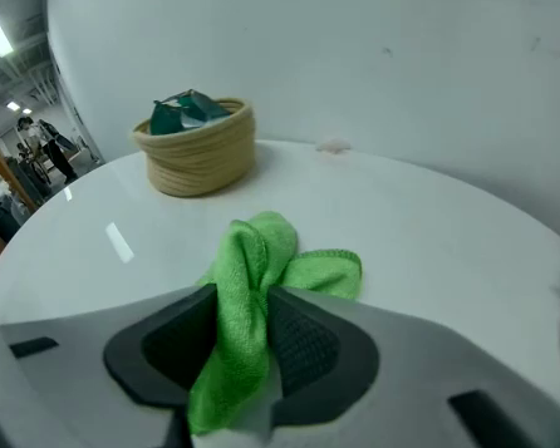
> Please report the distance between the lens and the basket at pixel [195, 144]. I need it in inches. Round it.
6 inches.
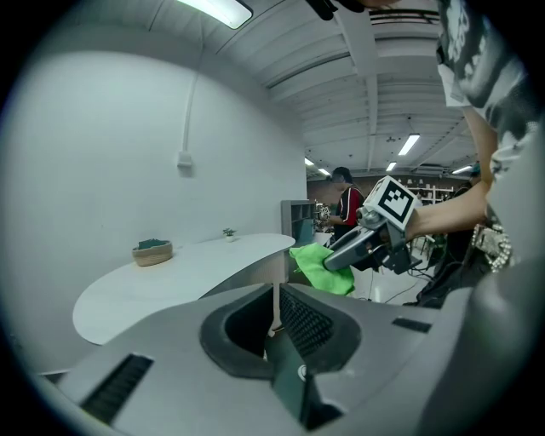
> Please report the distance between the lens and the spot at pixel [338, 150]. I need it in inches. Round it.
138 inches.
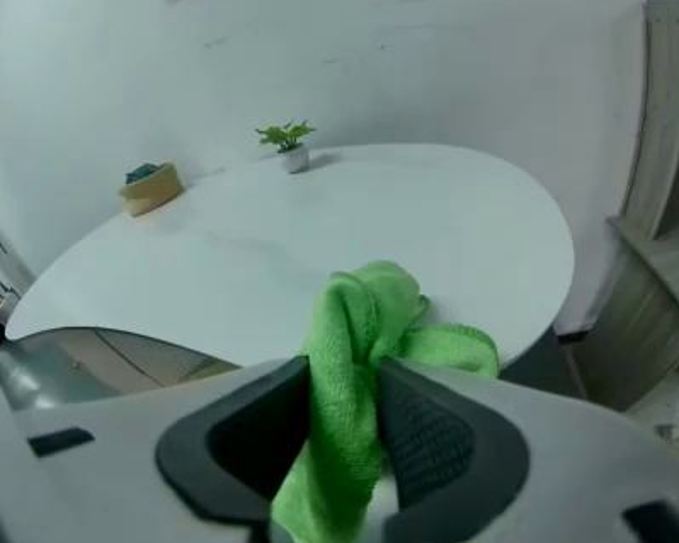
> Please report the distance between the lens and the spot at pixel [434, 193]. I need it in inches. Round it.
11 inches.
